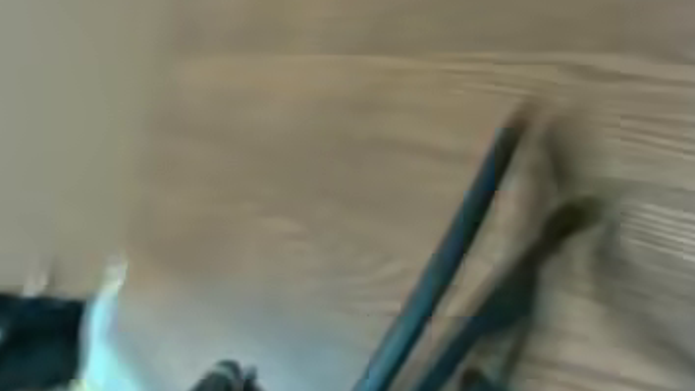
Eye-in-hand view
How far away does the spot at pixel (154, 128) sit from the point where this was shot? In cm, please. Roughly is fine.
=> about 96 cm
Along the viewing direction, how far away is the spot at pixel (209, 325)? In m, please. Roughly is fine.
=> about 0.71 m
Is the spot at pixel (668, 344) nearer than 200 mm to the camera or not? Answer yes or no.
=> no
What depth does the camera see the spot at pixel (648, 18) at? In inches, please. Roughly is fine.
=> about 14 in
